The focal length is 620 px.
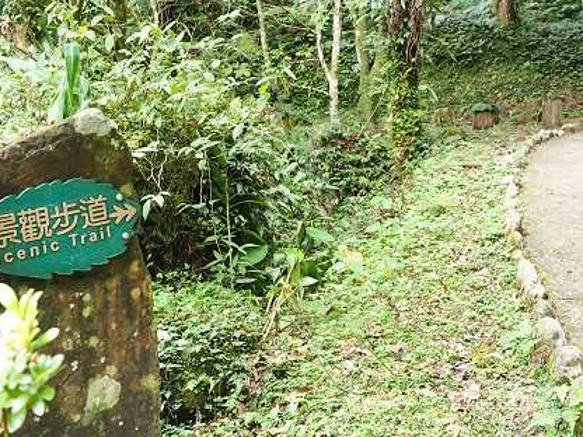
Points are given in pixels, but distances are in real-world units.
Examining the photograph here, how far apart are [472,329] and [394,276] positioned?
1.10m

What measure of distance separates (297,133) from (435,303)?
409 cm

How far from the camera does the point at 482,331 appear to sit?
4.18 m

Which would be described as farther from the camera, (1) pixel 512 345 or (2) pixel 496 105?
(2) pixel 496 105

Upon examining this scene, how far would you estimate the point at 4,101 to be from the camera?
5515mm

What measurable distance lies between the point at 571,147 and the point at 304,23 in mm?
6090

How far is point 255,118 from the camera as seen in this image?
5.63 m

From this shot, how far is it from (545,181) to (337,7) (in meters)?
4.45

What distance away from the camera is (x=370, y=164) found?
8754mm

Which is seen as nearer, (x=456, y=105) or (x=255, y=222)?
(x=255, y=222)

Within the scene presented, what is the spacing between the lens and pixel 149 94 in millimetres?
5187

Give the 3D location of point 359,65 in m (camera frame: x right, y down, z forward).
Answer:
(1.31, -2.97, 11.70)

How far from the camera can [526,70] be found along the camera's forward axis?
44.2 feet

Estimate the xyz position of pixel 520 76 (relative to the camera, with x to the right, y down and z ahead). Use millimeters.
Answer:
(5214, -3242, 13343)

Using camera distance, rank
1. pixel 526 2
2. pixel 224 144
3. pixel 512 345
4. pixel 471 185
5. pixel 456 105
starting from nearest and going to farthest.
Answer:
pixel 512 345, pixel 224 144, pixel 471 185, pixel 456 105, pixel 526 2

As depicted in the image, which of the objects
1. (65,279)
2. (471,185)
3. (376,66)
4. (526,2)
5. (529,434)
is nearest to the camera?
(65,279)

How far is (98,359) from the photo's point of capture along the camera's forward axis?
279 centimetres

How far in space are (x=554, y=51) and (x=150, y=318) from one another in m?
13.6

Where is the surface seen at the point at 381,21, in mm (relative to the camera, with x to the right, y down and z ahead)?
(1315, -2882, 8765)

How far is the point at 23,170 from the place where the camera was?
253cm

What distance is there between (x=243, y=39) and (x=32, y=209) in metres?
8.21

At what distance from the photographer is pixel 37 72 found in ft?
16.4

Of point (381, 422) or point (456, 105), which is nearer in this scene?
point (381, 422)
